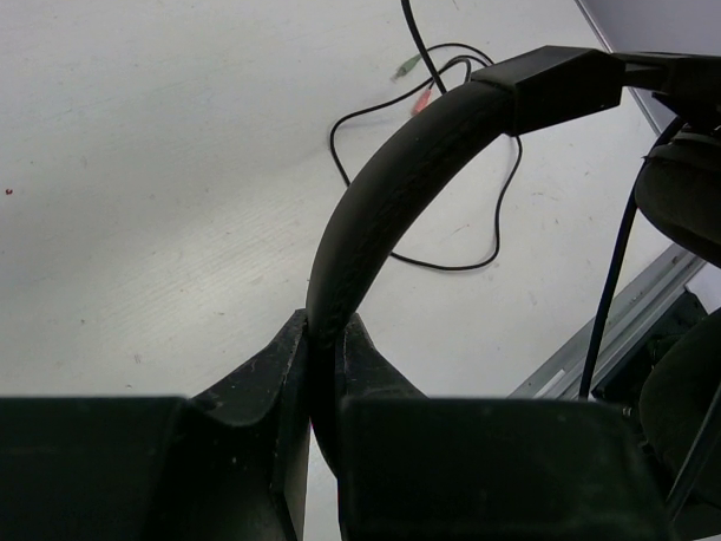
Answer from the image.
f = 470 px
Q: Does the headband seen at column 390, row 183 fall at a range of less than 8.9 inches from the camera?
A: yep
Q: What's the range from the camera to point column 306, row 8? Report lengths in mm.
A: 439 millimetres
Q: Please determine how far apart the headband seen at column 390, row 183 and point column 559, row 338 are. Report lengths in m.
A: 0.428 metres
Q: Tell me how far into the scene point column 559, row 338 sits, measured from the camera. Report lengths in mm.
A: 473 millimetres
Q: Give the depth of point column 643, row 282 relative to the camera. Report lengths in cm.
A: 53.8 centimetres
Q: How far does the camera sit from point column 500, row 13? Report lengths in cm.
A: 54.1 centimetres
